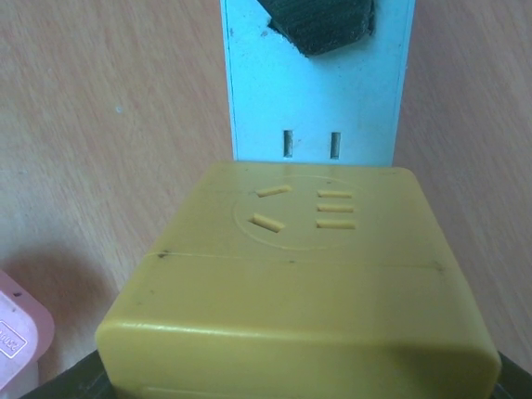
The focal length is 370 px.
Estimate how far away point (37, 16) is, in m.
0.211
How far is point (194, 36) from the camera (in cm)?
22.9
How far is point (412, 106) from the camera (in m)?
0.255
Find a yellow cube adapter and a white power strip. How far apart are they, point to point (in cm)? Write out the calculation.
Yellow cube adapter: at (302, 291), depth ≈ 6.3 cm
White power strip: at (325, 109), depth ≈ 10.3 cm
Offset across the image ≈ 4.1 cm
Depth offset = 10.3 - 6.3 = 4.0 cm
Total distance = √(offset across the image² + depth offset²) = √(4.1² + 4.0²) = 5.7 cm
